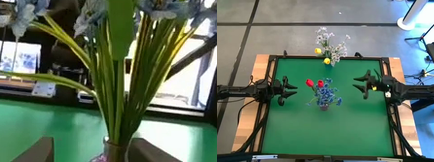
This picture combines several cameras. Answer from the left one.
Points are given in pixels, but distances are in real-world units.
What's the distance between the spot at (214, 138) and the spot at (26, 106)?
Around 41.5 cm
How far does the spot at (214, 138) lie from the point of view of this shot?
Around 70.6 cm
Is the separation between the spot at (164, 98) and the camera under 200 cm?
Yep
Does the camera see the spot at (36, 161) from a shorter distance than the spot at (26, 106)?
Yep
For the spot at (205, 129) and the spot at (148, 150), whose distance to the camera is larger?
The spot at (205, 129)
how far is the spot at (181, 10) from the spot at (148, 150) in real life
Around 15.4 cm
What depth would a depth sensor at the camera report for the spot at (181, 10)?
Around 22.5 cm
